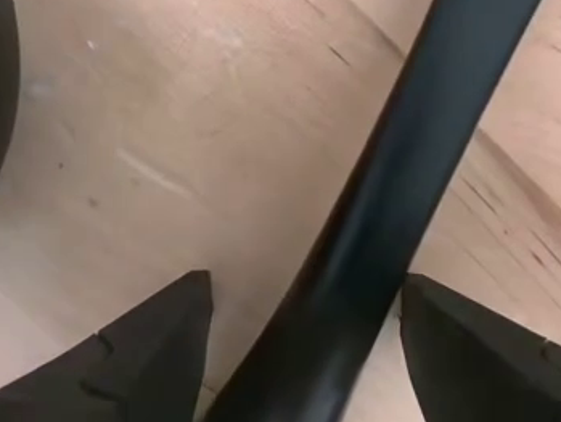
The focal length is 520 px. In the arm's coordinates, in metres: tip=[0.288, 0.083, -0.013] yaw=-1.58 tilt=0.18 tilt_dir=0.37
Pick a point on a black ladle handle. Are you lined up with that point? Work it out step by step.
Black ladle handle: pixel (397, 218)
Spot straight below the gripper: (313, 294)
Offset right in the image: about 0.016 m
Offset up in the image: about 0.018 m
Image right, in the arm's axes = (cos(yaw), sin(yaw)) = (cos(-1.58), sin(-1.58)) = (-0.009, -1.000)
Image up, in the arm's axes = (-sin(yaw), cos(yaw)) = (1.000, -0.009)
Move = offset right * image right + offset up * image up = 0.016 * (-0.009, -1.000) + 0.018 * (1.000, -0.009) = (0.018, -0.016) m
Target = tip + move = (0.288, 0.083) + (0.018, -0.016) = (0.306, 0.067) m
Distance to move = sqrt(0.018^2 + (-0.016)^2) = 0.024 m
Lined up (within 0.02 m)? 0.024 >= 0.02, so no
